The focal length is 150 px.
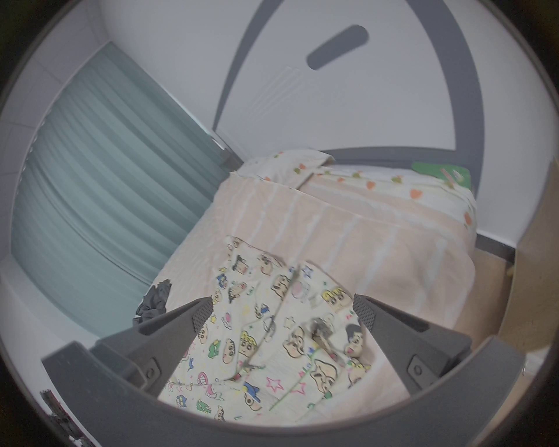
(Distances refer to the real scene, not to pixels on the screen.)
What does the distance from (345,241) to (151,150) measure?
5.847 feet

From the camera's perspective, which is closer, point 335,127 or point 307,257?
point 307,257

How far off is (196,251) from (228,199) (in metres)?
0.42

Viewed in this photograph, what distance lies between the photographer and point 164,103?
1029 millimetres

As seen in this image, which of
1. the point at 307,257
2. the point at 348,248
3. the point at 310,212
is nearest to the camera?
the point at 348,248

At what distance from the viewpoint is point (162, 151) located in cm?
117.2

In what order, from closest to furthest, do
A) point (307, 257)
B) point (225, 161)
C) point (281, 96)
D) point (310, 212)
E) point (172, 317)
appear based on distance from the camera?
point (172, 317), point (307, 257), point (310, 212), point (281, 96), point (225, 161)

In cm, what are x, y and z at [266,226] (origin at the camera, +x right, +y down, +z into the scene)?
(-3.2, 0.7, 39.7)

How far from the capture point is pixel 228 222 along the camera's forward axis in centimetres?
48.0

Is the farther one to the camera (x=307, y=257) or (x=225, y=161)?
(x=225, y=161)

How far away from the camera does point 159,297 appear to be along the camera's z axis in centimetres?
64.8

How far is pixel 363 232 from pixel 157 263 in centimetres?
192.0

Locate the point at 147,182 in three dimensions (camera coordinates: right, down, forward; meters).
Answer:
(-1.290, -0.403, 1.158)

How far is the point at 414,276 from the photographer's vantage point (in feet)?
0.49

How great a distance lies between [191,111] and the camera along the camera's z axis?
1085mm

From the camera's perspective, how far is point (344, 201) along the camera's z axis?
33.1 centimetres

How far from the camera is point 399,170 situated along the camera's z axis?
10.82 inches

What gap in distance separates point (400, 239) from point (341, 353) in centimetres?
17.9

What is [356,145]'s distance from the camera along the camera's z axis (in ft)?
1.19

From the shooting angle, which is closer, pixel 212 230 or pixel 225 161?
pixel 212 230

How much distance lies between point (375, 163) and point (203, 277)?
2.233 ft

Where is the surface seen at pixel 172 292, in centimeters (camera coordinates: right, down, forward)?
(-58.2, 37.6, 67.2)

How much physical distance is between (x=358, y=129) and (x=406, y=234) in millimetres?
286
